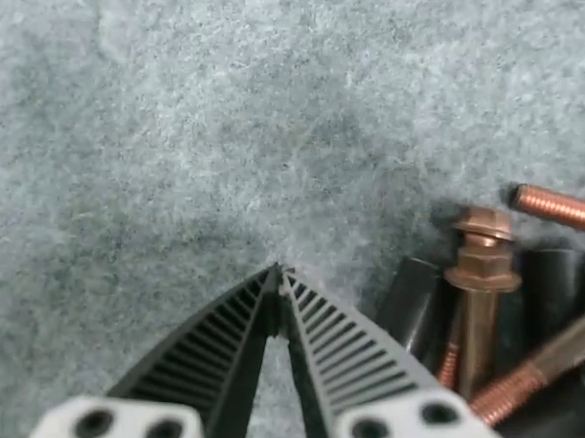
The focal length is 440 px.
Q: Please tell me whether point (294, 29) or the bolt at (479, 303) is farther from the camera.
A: point (294, 29)
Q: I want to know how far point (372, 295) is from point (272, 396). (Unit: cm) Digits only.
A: 4.7
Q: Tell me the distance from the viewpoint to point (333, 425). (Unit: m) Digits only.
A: 0.074
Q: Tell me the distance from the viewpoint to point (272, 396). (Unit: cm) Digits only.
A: 14.7
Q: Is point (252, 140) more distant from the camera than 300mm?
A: No
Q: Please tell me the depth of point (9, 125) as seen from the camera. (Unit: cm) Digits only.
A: 17.3
